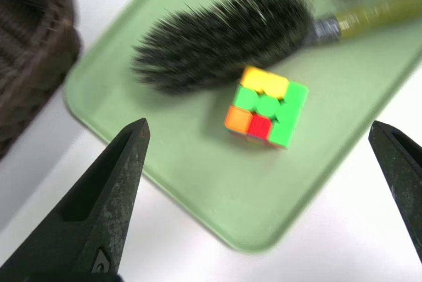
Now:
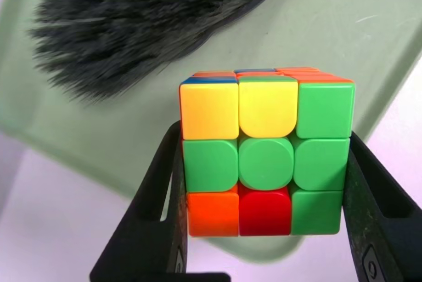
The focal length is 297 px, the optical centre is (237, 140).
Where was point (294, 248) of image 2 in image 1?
[274, 243]
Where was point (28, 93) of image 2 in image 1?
[100, 91]
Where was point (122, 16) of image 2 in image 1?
[201, 51]
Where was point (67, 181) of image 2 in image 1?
hidden
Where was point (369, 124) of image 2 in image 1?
[339, 158]
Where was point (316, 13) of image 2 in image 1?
[312, 79]
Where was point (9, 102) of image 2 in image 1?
[84, 94]
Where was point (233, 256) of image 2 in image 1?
[224, 247]
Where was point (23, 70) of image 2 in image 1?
[102, 75]
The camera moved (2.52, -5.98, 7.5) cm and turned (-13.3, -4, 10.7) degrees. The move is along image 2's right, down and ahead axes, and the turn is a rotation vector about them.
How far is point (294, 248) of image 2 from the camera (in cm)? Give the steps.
Same point in image 1: (274, 243)
Lens distortion: small
Without the rotation = (274, 243) rotated by (13.3, 4, -10.7) degrees = (305, 161)
Parallax in y = 161 - 248 = -87 px
Pixels from centre = 161 - 140 = 21 px
Depth = (focal length * move down - pixels from centre * move ahead) / parallax = (297 * (-5.98) - 21 * 7.5) / (-87) = (-1776.06 - 157.5) / (-87) = -1933.56 / (-87) = 22.2 cm
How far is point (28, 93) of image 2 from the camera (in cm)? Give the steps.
Same point in image 1: (100, 91)
Lens distortion: small
Without the rotation = (100, 91) rotated by (13.3, 4, -10.7) degrees = (104, 45)
Parallax in x = 104 - 28 = 76 px
Pixels from centre = 104 - 237 = -133 px
Depth = (focal length * move right - pixels from centre * move ahead) / parallax = (297 * 2.52 - (-133) * 7.5) / 76 = (748.44 - (-997.5)) / 76 = 1745.94 / 76 = 23.0 cm
